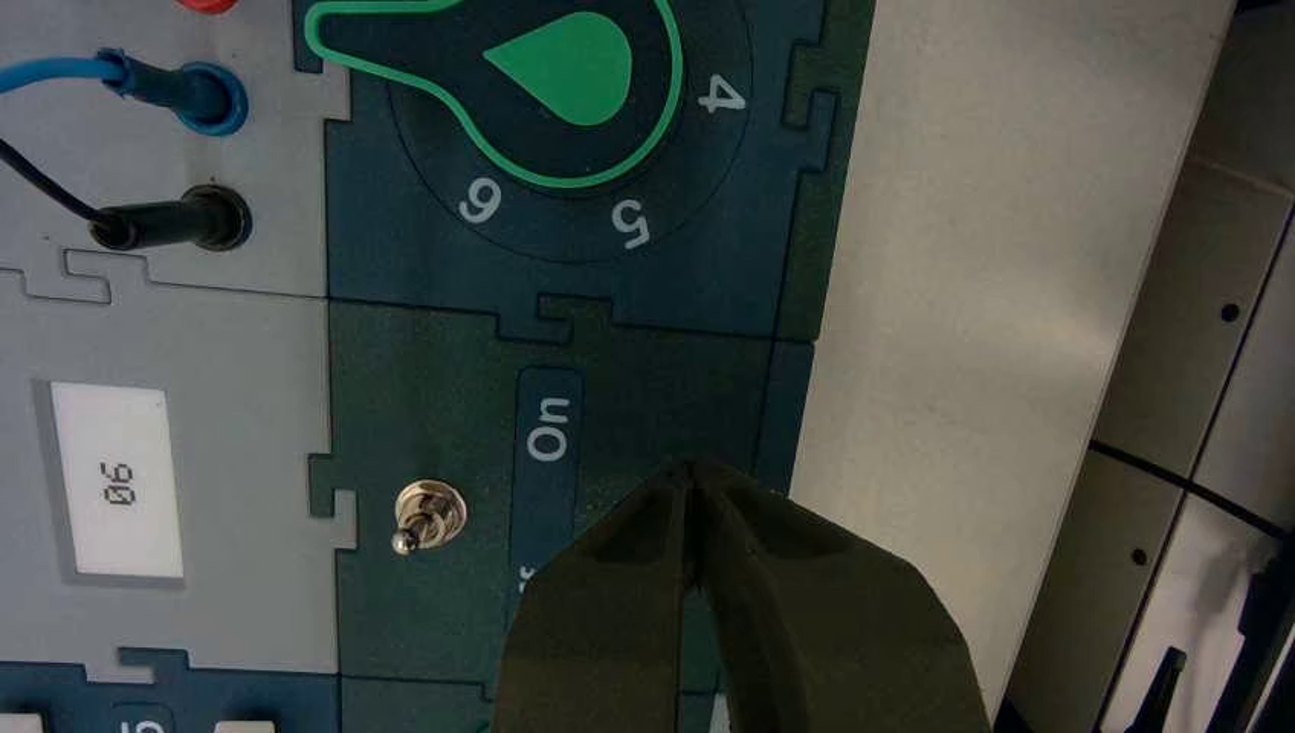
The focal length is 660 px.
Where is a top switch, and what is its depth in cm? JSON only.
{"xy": [431, 518], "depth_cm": 15.4}
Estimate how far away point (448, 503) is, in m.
0.157
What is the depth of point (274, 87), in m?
0.132
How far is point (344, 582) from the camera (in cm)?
16.5
